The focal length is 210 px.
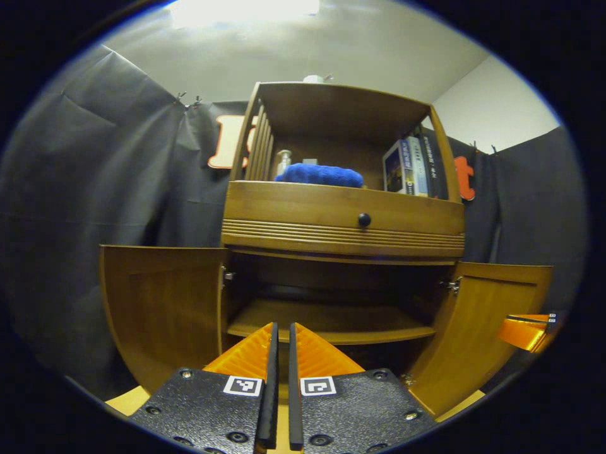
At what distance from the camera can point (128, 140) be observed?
497 millimetres

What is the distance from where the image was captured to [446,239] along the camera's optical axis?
31.3cm

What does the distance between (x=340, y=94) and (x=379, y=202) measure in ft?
1.382

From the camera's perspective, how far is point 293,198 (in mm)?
327

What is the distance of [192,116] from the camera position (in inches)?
28.06

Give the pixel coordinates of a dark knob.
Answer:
(364, 219)

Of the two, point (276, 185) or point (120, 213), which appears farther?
point (120, 213)

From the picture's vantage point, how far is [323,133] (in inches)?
27.04

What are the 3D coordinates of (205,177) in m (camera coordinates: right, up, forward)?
(-0.395, 0.232, 0.733)

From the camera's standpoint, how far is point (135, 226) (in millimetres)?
566

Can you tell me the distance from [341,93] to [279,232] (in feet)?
1.641

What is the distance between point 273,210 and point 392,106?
521 mm

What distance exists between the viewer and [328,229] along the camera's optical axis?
321 mm

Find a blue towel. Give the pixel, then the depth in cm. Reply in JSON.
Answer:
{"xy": [319, 174], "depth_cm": 35.8}

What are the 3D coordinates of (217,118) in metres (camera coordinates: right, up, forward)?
(-0.376, 0.565, 0.732)

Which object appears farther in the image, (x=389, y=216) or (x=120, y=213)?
(x=120, y=213)

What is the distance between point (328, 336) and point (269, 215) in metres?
0.332

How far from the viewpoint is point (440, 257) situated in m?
0.316

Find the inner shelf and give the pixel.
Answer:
[326, 321]
